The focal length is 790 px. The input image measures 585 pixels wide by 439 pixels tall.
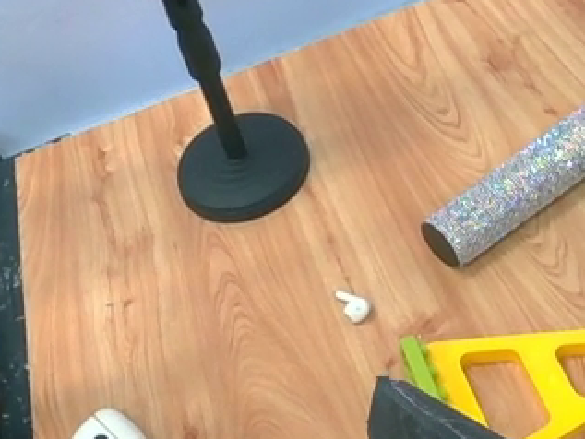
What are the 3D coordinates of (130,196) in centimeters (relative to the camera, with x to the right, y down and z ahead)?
(-14.1, -2.0, 67.8)

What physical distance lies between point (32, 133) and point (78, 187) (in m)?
0.142

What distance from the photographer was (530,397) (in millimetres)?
495

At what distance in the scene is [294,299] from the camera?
576 mm

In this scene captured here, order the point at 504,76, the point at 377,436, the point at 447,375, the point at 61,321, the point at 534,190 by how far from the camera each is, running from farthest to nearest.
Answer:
the point at 504,76, the point at 61,321, the point at 534,190, the point at 447,375, the point at 377,436

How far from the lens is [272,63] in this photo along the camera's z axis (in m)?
0.746

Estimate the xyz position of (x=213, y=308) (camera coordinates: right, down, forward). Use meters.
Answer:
(-0.060, 0.067, 0.585)

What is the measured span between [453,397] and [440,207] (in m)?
0.164

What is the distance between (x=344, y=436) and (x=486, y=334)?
113 mm

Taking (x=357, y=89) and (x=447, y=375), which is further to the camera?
(x=357, y=89)

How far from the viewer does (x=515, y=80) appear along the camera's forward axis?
668mm

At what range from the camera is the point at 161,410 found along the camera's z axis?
53.8 cm

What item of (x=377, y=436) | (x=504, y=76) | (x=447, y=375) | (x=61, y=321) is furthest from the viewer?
(x=504, y=76)

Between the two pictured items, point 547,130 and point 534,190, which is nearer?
point 534,190

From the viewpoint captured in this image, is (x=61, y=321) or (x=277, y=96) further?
(x=277, y=96)

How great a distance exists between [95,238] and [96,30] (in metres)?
0.213

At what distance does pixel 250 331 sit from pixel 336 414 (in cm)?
9.2

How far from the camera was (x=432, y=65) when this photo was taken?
698 millimetres

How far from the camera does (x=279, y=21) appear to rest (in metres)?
0.797

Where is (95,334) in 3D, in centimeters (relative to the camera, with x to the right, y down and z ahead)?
(-15.2, 8.9, 59.2)

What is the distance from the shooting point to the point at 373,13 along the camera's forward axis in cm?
82.2

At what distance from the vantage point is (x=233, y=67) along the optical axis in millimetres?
815

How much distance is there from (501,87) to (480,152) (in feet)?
0.226
